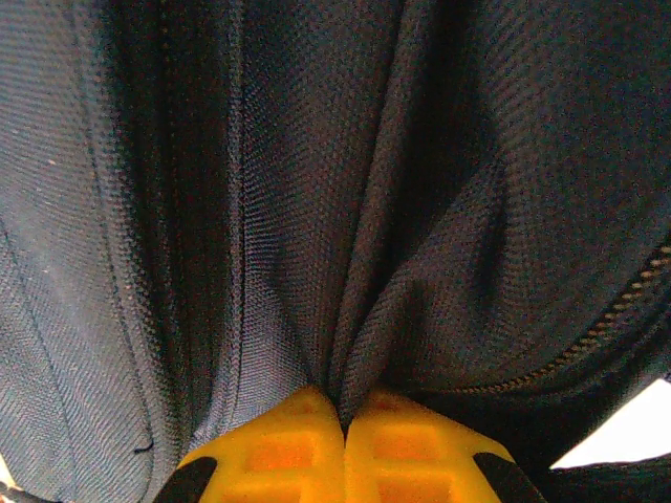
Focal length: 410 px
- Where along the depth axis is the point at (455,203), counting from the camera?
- 7.4 centimeters.
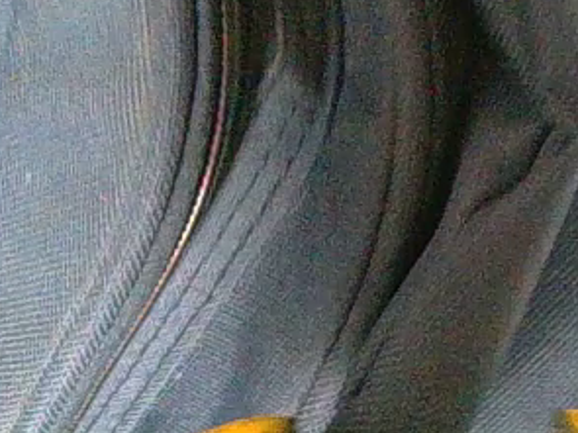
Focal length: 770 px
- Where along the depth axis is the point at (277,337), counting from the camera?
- 13.8 centimeters.
